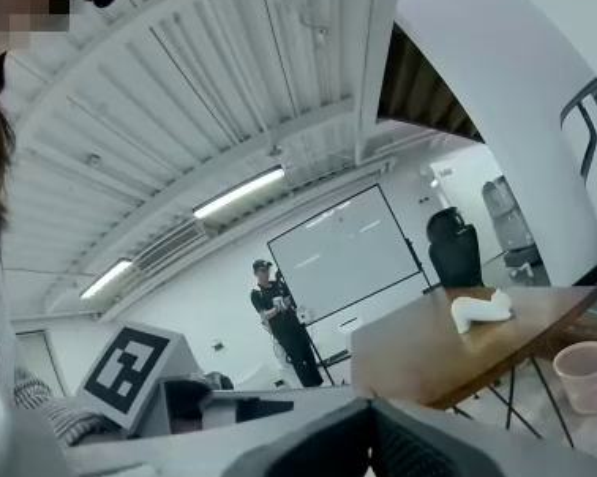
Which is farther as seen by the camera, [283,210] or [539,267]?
[283,210]

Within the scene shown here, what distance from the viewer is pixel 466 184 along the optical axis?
351.9 centimetres

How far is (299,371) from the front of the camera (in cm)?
256.8

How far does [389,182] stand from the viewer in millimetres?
3880

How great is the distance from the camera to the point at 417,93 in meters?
2.32

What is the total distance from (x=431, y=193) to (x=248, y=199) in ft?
9.97

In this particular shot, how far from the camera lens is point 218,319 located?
3986 mm

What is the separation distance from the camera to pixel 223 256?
165.75 inches

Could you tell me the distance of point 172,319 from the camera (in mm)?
4136

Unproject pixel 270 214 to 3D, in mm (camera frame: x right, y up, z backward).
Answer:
(-429, 378, -3821)

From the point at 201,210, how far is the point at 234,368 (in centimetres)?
259.7

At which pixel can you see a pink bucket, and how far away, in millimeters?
[583, 378], 369 millimeters

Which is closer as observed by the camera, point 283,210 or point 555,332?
point 555,332

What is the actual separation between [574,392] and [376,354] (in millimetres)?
911

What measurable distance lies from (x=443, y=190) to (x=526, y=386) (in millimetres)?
3476

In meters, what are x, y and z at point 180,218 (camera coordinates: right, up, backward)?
(-1.712, 0.312, -3.535)

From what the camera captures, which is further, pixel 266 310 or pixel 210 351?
pixel 210 351

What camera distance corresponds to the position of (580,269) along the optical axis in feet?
2.47
